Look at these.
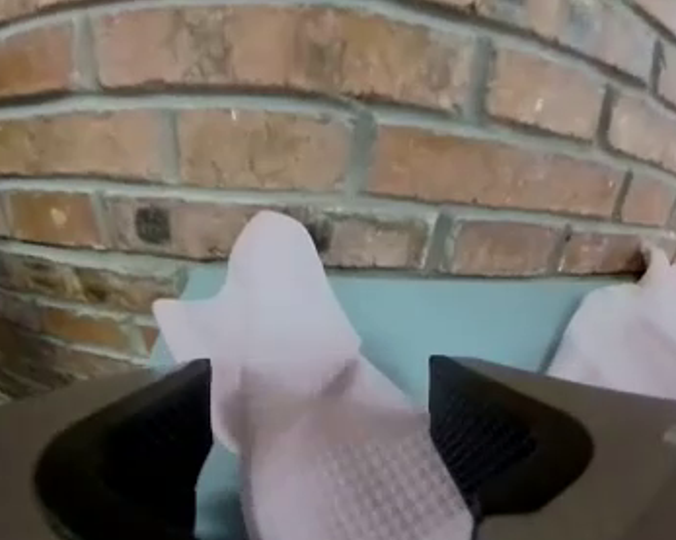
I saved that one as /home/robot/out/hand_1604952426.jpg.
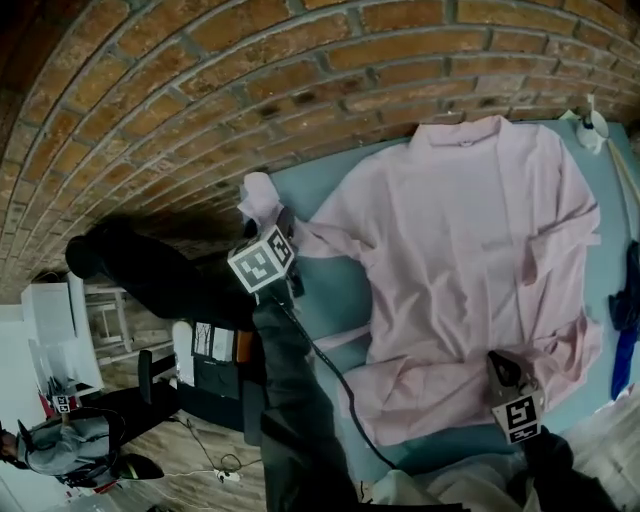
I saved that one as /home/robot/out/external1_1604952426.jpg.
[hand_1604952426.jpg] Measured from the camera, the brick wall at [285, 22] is 0.120 m away.
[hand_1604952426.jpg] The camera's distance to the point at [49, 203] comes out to 0.158 m.
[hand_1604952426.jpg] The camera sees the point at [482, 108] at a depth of 0.155 m.
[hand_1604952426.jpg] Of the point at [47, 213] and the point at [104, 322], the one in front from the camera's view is the point at [47, 213].
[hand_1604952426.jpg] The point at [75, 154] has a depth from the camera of 0.143 m.
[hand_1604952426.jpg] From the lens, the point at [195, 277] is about 0.194 m away.
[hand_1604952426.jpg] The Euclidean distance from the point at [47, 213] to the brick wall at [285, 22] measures 0.220 m.
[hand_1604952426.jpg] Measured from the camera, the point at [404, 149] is 0.167 m away.
